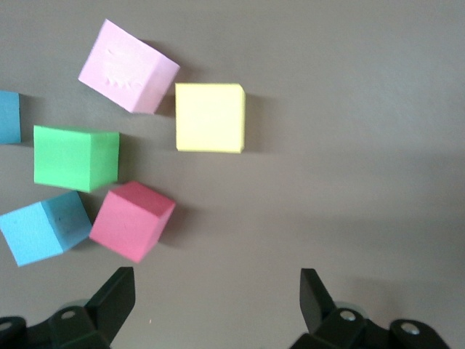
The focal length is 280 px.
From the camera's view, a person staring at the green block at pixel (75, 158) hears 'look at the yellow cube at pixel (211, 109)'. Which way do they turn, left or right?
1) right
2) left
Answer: 1
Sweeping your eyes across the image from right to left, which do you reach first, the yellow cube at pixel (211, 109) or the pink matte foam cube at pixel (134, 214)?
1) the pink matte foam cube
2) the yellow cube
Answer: 2
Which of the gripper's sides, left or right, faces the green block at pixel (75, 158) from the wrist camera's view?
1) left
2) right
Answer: 1
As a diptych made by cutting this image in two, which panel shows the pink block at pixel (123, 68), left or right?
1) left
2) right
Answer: 1
